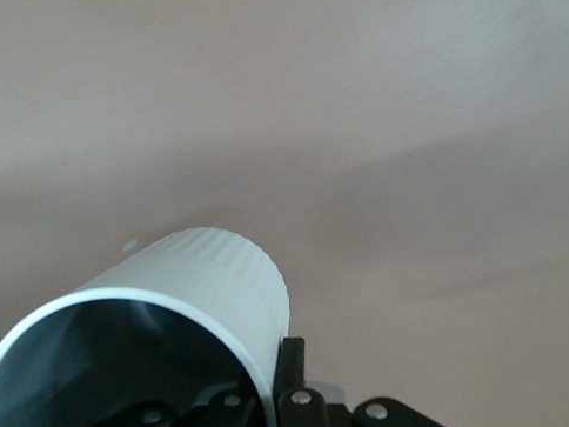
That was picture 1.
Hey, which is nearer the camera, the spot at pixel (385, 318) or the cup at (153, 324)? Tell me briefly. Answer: The cup at (153, 324) is closest.
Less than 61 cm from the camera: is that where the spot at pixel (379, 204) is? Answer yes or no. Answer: Yes
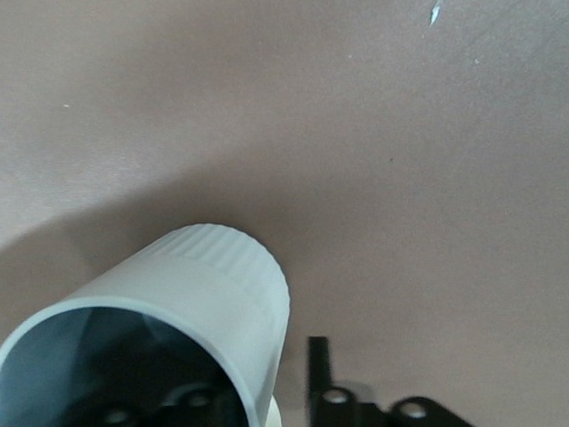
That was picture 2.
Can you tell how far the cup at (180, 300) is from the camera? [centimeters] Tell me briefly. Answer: The camera is 14 cm from the cup at (180, 300).
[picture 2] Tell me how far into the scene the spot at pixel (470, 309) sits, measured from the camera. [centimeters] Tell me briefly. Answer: I'd estimate 21 cm.
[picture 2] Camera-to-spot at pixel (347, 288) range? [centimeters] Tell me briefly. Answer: Somewhere near 21 cm.
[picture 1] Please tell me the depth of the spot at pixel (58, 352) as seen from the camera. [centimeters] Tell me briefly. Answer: Its depth is about 16 cm.
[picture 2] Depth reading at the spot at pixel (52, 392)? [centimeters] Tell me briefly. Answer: Around 16 cm.
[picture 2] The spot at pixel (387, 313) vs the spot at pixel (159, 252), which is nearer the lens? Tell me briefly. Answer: I'd say the spot at pixel (159, 252).
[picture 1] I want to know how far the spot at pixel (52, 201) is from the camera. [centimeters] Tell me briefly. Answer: Looks like 35 cm.
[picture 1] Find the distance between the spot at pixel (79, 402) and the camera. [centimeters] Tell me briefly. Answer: The camera is 16 cm from the spot at pixel (79, 402).
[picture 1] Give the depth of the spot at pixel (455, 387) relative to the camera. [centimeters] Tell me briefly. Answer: That's 36 cm.
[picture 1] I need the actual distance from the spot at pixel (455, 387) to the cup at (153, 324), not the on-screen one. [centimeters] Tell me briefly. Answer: approx 26 cm
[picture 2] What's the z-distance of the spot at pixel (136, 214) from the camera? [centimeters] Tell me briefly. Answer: Roughly 21 cm from the viewpoint.
